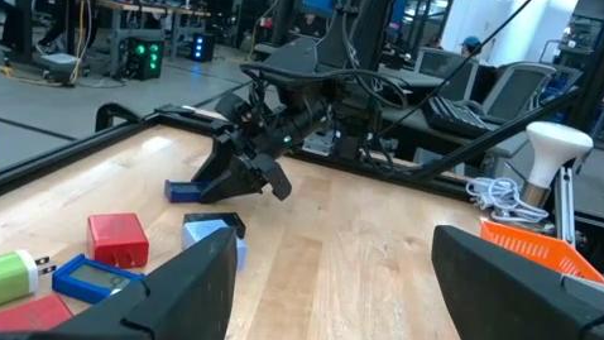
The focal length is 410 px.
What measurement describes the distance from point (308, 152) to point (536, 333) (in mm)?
697

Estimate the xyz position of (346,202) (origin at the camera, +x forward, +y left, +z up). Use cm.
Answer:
(62.8, -6.8, -5.0)

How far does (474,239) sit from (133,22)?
4794mm

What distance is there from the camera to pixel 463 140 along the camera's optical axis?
0.955 m

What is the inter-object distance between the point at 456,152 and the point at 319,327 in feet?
1.636

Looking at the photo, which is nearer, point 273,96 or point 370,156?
point 273,96

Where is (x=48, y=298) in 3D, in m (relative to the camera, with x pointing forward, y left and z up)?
(0.279, 0.176, -0.090)

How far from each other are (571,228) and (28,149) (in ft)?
8.906

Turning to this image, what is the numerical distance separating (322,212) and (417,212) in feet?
0.566

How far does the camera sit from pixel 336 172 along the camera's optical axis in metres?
0.745

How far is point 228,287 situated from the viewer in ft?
0.314

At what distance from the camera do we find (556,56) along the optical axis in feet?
13.131

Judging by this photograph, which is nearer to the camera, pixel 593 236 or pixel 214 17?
pixel 593 236

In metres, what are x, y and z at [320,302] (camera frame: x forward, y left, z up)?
(0.386, -0.017, -0.125)

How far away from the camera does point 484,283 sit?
0.083 m

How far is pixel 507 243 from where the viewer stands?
19.62 inches

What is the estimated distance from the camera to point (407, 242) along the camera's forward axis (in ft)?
1.793

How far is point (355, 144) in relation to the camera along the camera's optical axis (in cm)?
75.6

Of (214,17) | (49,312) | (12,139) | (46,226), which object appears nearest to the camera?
(49,312)

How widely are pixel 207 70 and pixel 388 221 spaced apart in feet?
14.903

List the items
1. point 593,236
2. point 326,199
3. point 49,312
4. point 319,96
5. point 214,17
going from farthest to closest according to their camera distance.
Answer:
point 214,17
point 593,236
point 326,199
point 319,96
point 49,312

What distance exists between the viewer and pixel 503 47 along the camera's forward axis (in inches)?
162.47

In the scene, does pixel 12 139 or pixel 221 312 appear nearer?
pixel 221 312
